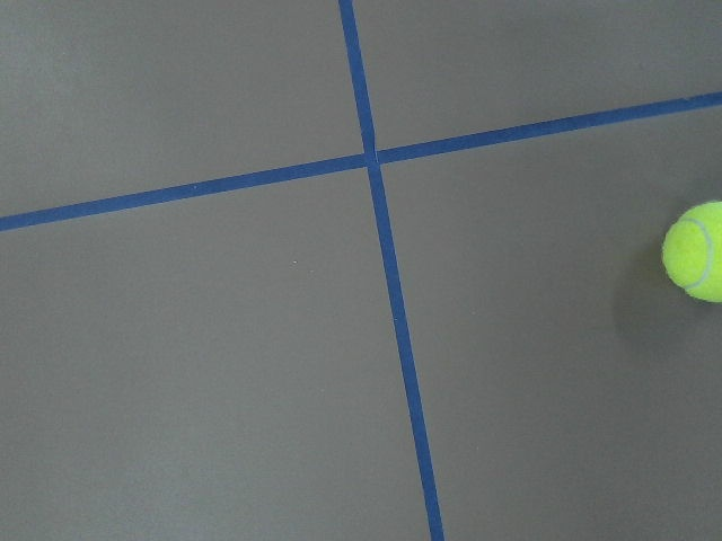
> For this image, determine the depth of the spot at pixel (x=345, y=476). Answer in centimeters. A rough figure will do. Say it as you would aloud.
Forty centimetres
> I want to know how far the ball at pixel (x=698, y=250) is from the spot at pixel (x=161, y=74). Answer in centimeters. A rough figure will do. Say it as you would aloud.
Thirty-nine centimetres
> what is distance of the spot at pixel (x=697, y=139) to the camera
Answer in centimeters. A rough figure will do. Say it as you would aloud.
Thirty-nine centimetres
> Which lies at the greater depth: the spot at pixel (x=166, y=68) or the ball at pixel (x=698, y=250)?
The spot at pixel (x=166, y=68)
